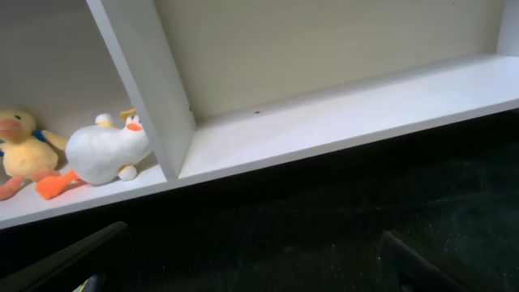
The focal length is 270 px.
The sideways and vertical offset from the gripper's axis to the white divider at <126, 19> is 143 millimeters left and 62 millimeters up.
For alignment with the white plush duck at <105, 150>, the direction of travel is left.
In camera coordinates, the white plush duck at <105, 150> has a depth of 321 millimeters.
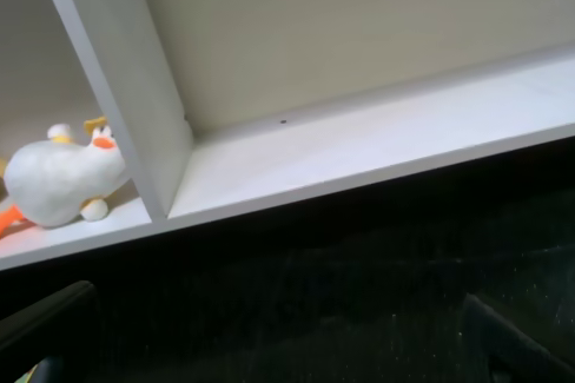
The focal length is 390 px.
For alignment with the white plush duck at <65, 175>, the direction of travel is left.
In camera coordinates, the white plush duck at <65, 175> has a depth of 321 millimeters.
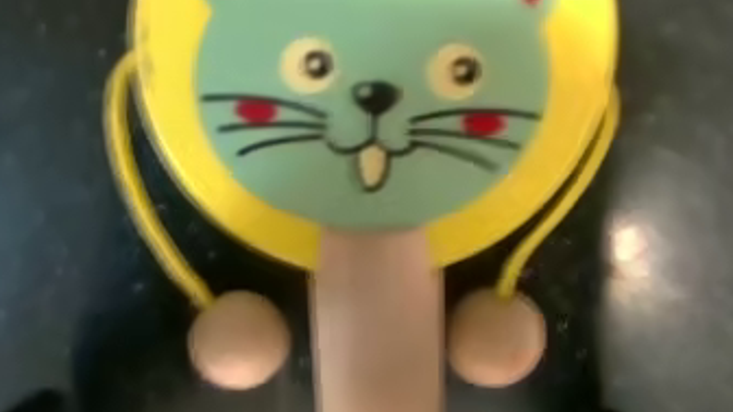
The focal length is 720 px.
In camera coordinates, the rattle at <369, 62> has a depth of 68 millimeters.
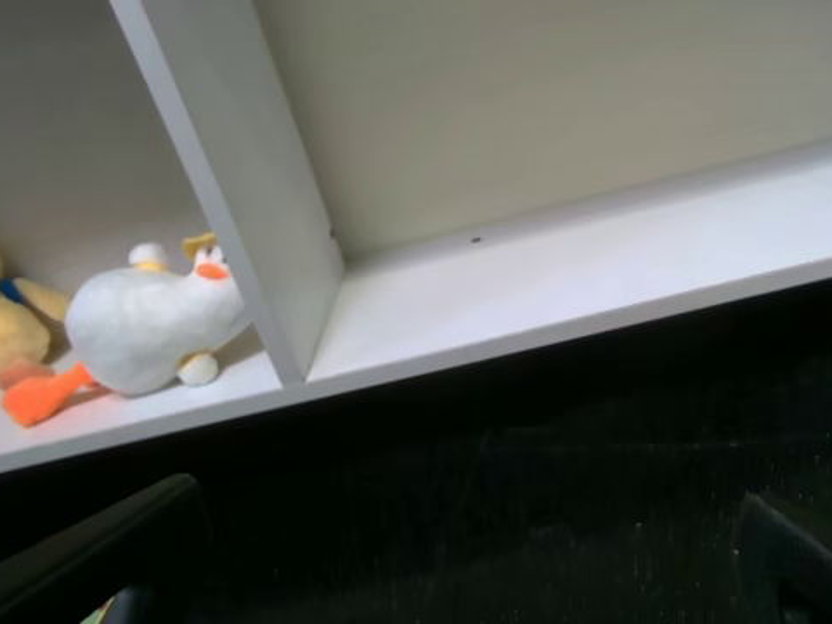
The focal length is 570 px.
In camera coordinates, the white plush duck at <151, 321> has a depth of 321 millimeters.
